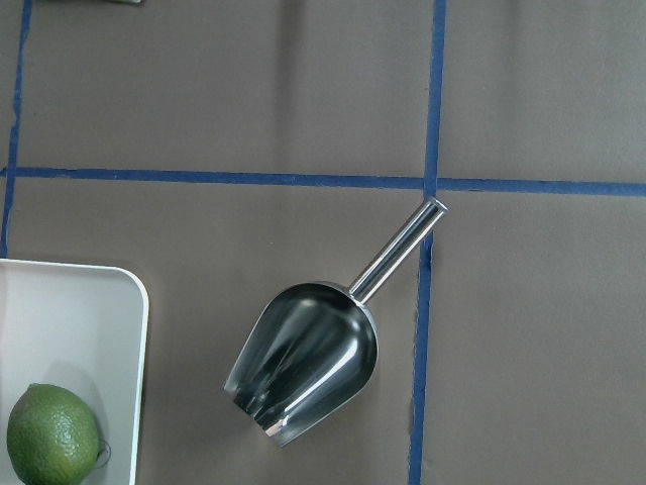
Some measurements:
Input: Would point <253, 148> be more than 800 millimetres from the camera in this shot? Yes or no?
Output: No.
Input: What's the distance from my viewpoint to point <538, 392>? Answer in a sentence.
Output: Point <538, 392> is at a depth of 37.0 centimetres.
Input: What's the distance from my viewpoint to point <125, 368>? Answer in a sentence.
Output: Looking through the camera, point <125, 368> is about 42.6 centimetres away.
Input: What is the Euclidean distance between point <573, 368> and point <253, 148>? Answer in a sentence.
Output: The 3D distance between point <573, 368> and point <253, 148> comes to 32.2 centimetres.
